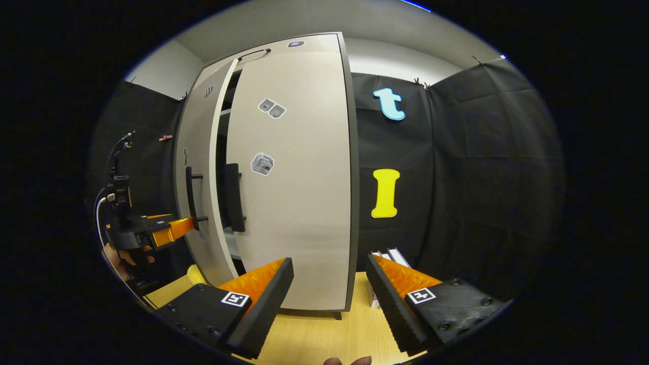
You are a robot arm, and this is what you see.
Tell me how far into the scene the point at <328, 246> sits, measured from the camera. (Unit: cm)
31.2 centimetres
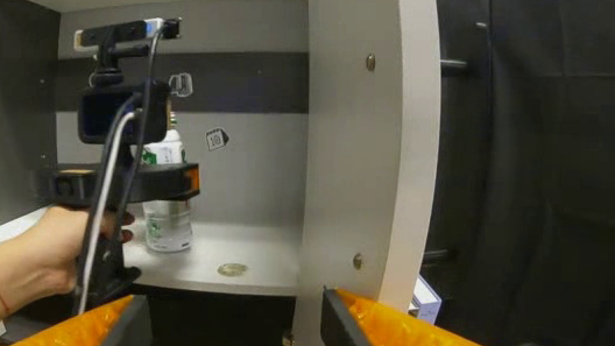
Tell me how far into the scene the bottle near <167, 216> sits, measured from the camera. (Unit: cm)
45.5 centimetres
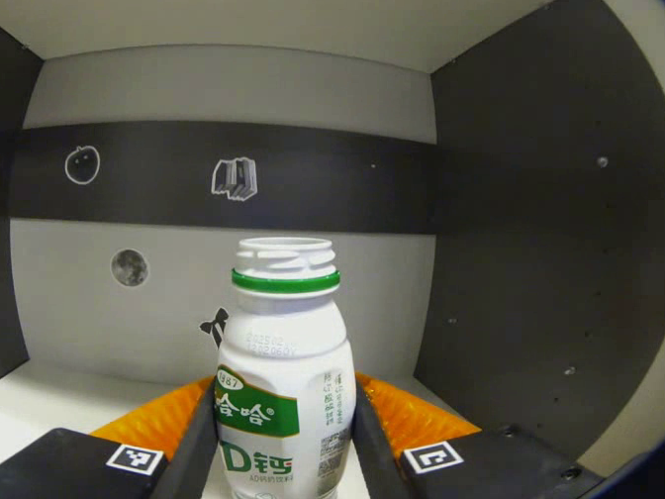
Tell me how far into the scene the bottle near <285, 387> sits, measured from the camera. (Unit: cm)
9.9 centimetres
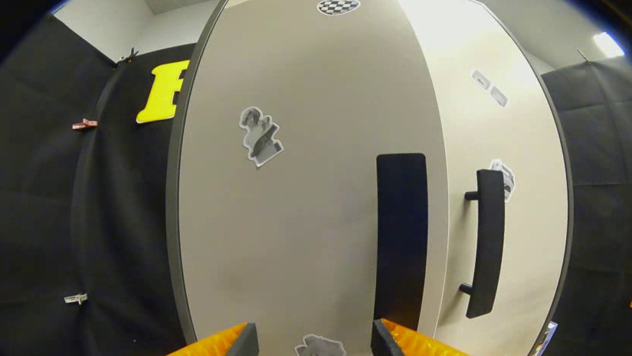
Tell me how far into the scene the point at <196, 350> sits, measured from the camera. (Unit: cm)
8.5 centimetres
